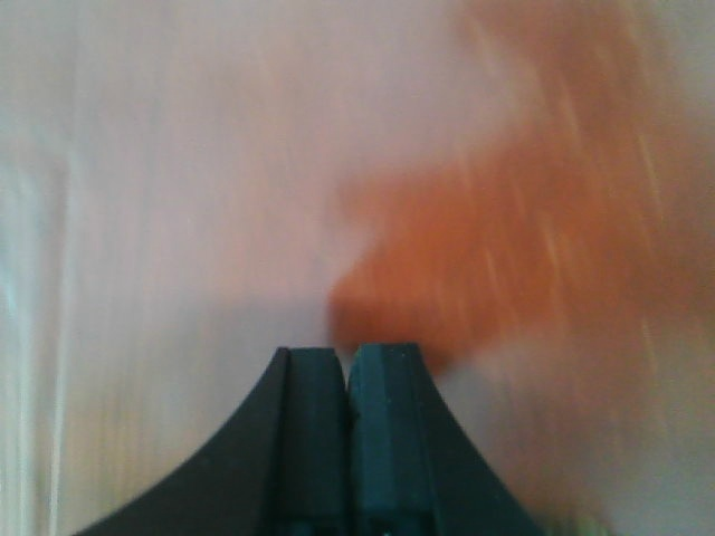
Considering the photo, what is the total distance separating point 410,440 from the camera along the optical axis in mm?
79

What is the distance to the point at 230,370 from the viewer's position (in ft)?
0.415

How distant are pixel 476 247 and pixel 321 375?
0.142ft

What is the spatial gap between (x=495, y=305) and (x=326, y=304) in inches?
1.42

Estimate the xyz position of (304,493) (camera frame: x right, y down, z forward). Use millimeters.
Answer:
(-5, 33, 74)

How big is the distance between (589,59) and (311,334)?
80 mm

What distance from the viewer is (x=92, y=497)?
13.0 centimetres

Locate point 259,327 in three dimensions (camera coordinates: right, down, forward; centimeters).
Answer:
(-1.9, 1.9, 12.4)

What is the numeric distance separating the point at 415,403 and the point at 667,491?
6.7 centimetres

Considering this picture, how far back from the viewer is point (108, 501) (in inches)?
5.12

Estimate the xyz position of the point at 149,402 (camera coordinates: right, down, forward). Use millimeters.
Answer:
(-45, 37, 128)

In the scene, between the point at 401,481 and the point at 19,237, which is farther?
the point at 19,237

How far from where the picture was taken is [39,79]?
122mm

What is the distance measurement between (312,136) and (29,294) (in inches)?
2.90

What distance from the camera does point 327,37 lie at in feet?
0.381

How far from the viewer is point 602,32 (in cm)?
10.8

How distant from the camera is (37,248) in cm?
12.5

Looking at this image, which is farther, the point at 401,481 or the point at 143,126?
the point at 143,126

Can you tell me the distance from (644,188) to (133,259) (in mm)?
108

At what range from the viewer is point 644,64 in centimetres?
10.8

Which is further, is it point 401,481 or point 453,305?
point 453,305
